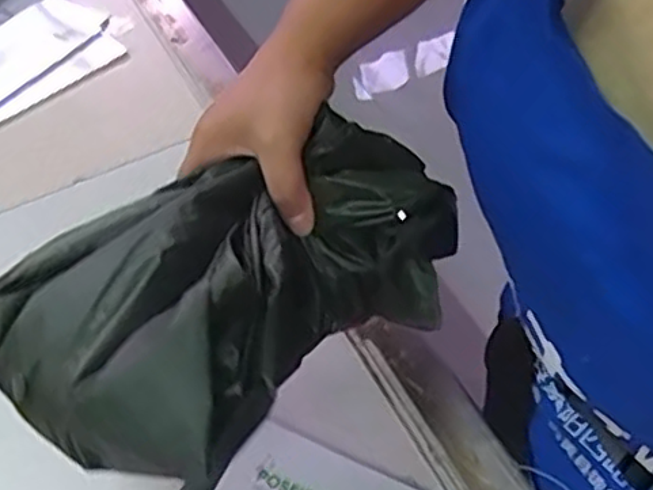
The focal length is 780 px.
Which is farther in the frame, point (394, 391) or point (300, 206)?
point (394, 391)

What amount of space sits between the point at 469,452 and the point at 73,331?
0.873 ft

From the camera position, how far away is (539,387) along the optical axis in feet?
1.282

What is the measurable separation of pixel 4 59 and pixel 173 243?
0.546 metres

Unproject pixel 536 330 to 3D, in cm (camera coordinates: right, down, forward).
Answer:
(7.9, 3.2, 29.4)

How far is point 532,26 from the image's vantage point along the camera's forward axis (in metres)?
0.224

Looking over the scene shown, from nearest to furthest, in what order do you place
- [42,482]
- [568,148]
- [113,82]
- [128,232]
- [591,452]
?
[568,148] < [591,452] < [128,232] < [42,482] < [113,82]

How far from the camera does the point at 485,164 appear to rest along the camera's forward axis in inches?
11.11

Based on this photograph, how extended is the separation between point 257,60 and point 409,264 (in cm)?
14.7

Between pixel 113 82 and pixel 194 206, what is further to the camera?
pixel 113 82

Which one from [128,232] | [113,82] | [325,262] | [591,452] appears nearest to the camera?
[591,452]

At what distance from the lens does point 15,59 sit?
82.8 centimetres

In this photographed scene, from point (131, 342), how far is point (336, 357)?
0.222 m

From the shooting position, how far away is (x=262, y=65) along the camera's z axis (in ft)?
1.468

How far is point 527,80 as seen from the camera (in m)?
0.232

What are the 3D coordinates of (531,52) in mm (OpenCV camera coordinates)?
(60, -56, 227)

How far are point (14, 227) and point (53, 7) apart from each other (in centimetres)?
34.7

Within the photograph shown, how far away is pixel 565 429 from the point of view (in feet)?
1.242

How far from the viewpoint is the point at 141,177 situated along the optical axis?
70.5 cm

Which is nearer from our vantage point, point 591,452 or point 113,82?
point 591,452

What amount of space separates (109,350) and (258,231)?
0.101 metres

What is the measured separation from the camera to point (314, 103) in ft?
1.433

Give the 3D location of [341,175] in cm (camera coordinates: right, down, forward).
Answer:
(0.8, -3.9, 43.4)
